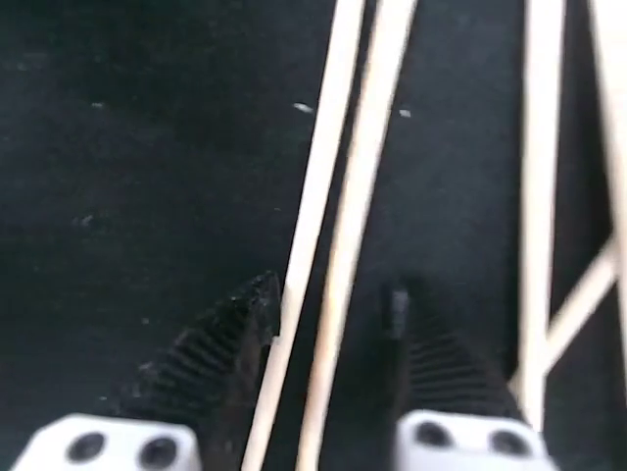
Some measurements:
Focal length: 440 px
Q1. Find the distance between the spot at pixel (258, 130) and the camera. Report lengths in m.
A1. Estimated at 0.101 metres.

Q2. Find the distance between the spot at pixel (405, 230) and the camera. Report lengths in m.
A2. Estimated at 0.111 metres.

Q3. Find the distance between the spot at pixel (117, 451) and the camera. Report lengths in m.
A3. Estimated at 0.071 metres.

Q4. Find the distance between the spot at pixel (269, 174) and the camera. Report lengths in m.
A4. Estimated at 0.105 metres.

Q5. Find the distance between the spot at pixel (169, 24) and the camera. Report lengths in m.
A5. Estimated at 0.094 metres.

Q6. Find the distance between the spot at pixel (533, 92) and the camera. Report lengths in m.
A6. Estimated at 0.097 metres.

